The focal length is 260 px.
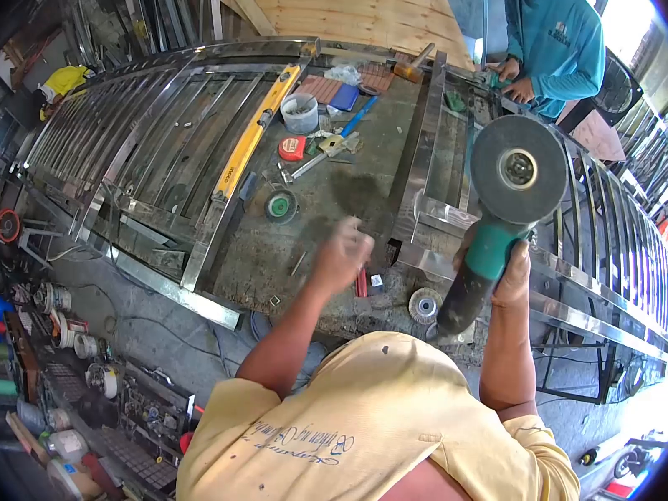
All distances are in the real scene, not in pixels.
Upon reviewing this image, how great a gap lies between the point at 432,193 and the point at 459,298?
453 mm

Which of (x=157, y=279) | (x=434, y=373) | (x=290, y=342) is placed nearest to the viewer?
(x=434, y=373)

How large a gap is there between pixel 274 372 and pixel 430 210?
482mm

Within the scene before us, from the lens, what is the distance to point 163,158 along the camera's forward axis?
731 millimetres

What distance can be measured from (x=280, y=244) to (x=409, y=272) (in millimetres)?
341

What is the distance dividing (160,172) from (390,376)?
906 mm

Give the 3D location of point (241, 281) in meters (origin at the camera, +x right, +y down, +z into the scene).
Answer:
(-0.237, 0.082, 0.629)

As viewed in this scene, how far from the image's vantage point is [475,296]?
27.3cm

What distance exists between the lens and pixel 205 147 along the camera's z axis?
72.1cm

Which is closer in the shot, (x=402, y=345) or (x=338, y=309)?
(x=402, y=345)

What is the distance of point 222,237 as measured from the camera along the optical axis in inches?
25.50

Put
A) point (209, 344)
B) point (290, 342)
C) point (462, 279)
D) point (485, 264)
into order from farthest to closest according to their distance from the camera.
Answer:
point (209, 344), point (290, 342), point (462, 279), point (485, 264)

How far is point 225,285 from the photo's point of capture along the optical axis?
0.627 metres

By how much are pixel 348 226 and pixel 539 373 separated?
1.673 meters

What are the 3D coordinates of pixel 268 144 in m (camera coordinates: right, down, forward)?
(-0.205, -0.329, 0.736)

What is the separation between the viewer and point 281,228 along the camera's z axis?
0.669 metres

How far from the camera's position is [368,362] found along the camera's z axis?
13.59 inches

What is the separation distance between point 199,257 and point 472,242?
60.4 centimetres

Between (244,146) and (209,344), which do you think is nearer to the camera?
(244,146)

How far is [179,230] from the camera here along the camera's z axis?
62.8 cm

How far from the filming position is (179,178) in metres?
0.719

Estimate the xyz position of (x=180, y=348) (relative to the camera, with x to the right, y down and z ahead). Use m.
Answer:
(-0.832, 0.544, 1.151)

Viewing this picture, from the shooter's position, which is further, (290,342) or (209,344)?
(209,344)
